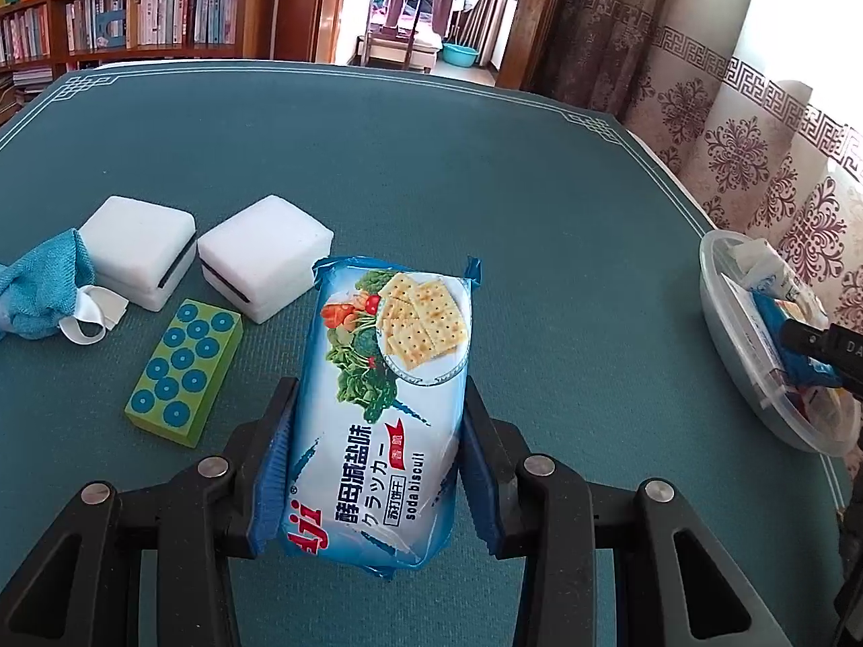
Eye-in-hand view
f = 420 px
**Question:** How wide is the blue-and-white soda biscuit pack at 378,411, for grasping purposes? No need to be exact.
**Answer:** 4 centimeters

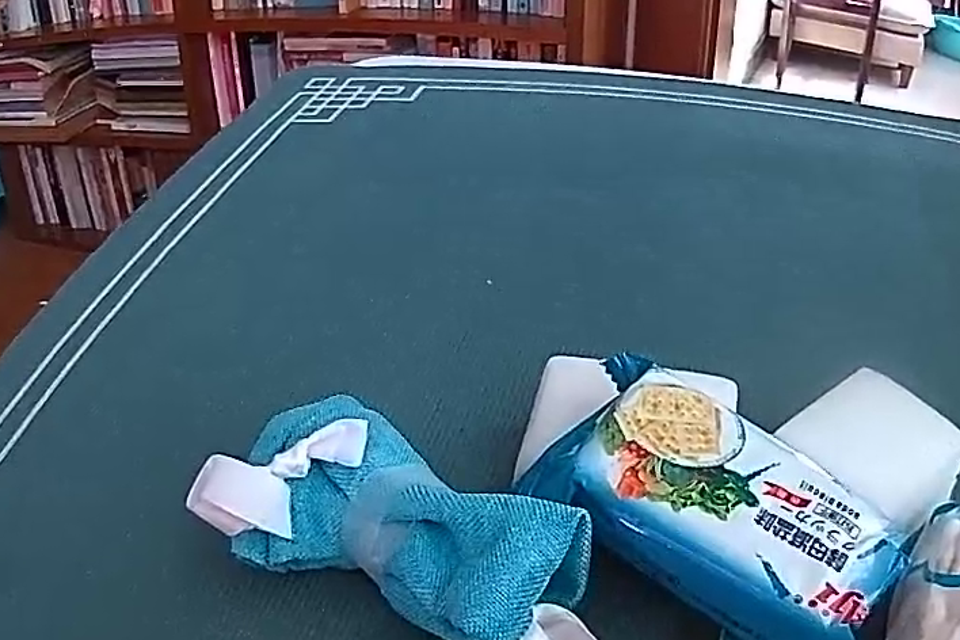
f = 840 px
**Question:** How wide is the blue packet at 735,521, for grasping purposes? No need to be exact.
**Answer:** 5 centimeters

